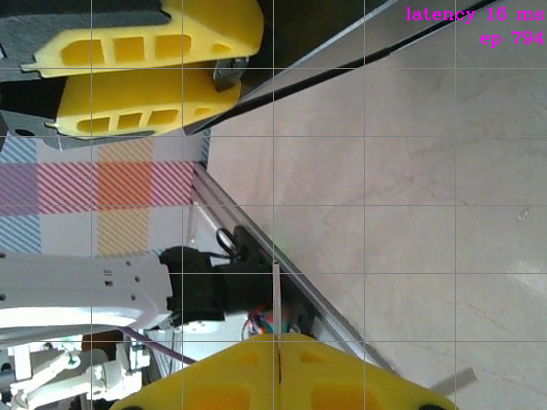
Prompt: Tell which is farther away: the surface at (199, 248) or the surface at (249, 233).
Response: the surface at (199, 248)

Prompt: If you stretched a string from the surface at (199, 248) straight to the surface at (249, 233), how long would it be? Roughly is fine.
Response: 209 mm

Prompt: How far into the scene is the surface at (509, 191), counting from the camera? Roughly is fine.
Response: 259 mm

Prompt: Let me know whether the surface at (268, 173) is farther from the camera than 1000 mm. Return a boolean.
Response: false

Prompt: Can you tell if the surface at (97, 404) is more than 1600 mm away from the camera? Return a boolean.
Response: true

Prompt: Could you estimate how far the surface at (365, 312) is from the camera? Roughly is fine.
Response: 384 mm

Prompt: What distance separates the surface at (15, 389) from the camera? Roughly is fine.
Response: 922 mm

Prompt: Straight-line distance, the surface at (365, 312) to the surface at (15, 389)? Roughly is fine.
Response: 871 mm

